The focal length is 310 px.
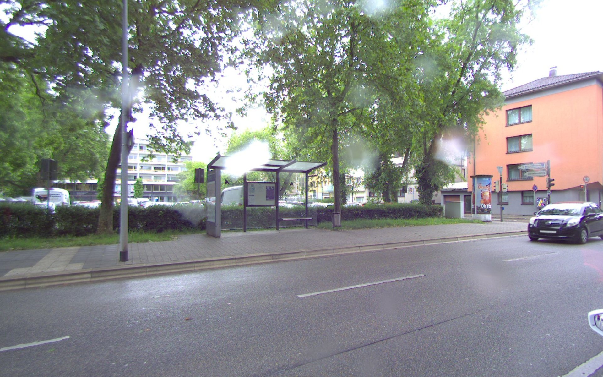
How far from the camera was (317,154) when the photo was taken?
16.8 meters

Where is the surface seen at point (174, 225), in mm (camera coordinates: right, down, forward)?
(-5520, 1416, 13199)

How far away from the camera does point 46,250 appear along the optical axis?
25.6 feet

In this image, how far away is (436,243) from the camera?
10619 millimetres

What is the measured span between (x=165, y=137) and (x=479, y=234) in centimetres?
1557

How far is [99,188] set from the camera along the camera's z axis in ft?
35.5

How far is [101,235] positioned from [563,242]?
15754mm

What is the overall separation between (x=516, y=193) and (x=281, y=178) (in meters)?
29.9

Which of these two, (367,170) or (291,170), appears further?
(367,170)

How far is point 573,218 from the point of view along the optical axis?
37.3ft

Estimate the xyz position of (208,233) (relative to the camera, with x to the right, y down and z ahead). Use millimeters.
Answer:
(-3405, 1483, 11052)

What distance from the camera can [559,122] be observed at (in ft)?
94.0

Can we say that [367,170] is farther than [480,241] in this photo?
Yes

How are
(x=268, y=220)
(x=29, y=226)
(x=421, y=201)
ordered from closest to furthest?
(x=29, y=226), (x=268, y=220), (x=421, y=201)

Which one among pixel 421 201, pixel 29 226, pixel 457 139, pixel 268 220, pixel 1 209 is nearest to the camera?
pixel 1 209

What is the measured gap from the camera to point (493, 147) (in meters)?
33.5

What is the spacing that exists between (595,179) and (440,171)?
57.5 ft

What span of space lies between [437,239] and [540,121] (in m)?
26.8

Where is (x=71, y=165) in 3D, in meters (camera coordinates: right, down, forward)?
(-41.80, -4.34, 55.58)

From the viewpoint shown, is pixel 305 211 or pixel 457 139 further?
pixel 457 139

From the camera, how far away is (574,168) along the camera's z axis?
27.7 m

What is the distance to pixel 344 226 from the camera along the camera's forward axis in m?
14.0

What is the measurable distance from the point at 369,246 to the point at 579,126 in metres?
29.3
